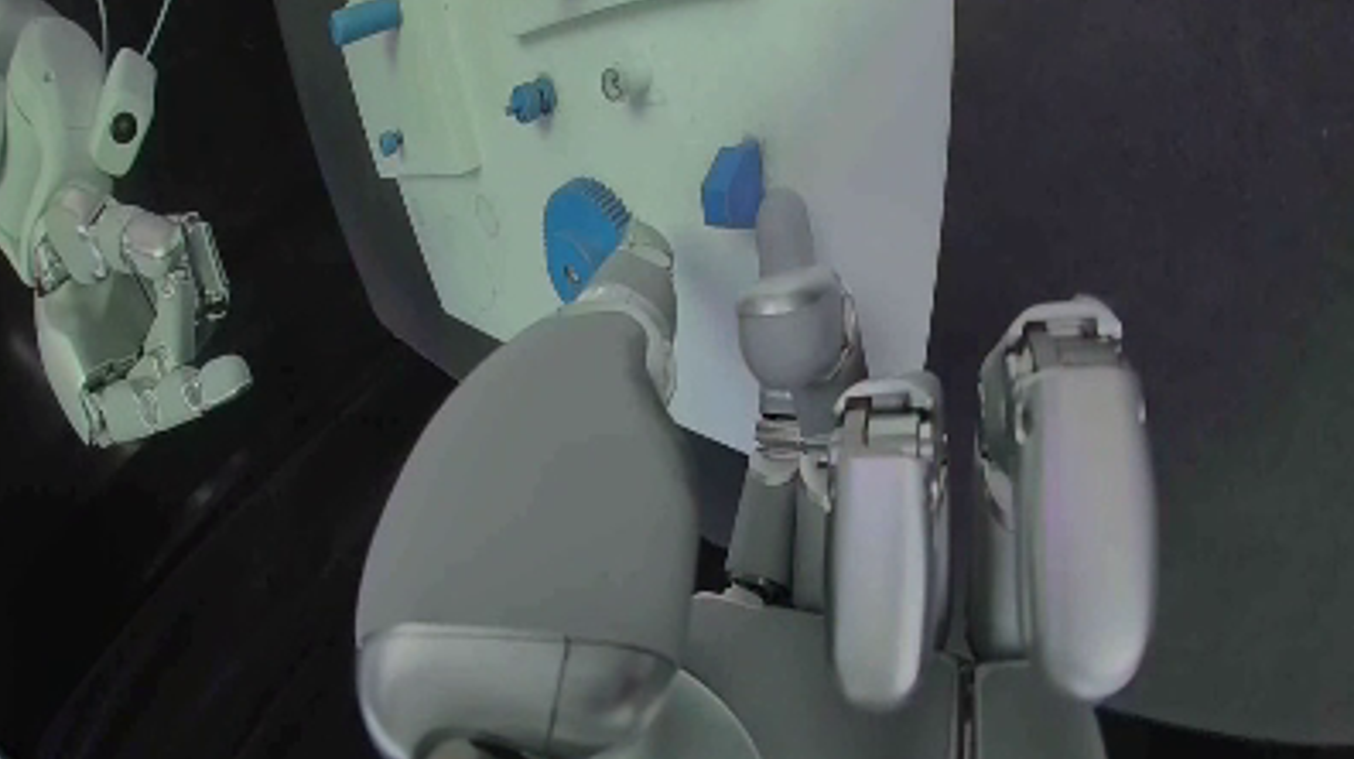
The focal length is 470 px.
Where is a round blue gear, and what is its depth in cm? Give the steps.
Location: (586, 220)
Edge pixels: (548, 266), (610, 189)
Size in the image = sqrt((610 - 548)^2 + (266 - 189)^2) = 99 px
Real size ≈ 4.2 cm
Distance from the camera = focal length * real size / size in the image = 470 * 4.2 / 99 = 19.9 cm
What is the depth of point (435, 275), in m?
0.347
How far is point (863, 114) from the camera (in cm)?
12.9
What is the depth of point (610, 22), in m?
0.156
